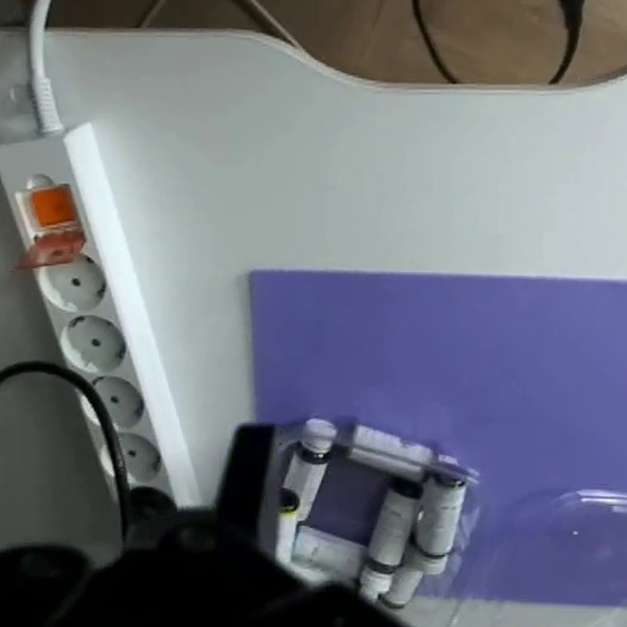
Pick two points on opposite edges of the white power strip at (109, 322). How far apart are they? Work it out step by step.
Physical size: about 5.6 cm
Edge pixels: (58, 338), (146, 311)
Apparent size = sqrt((146 - 58)^2 + (338 - 311)^2) = 92 px
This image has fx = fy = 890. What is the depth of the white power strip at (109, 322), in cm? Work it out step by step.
Depth = focal length * physical size / apparent size = 890 * 5.6 / 92 = 54.2 cm
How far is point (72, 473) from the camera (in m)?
0.65
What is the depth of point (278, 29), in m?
1.21
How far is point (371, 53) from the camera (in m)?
1.23
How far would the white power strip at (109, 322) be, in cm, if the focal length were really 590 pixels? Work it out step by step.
Depth = focal length * physical size / apparent size = 590 * 5.6 / 92 = 35.9 cm
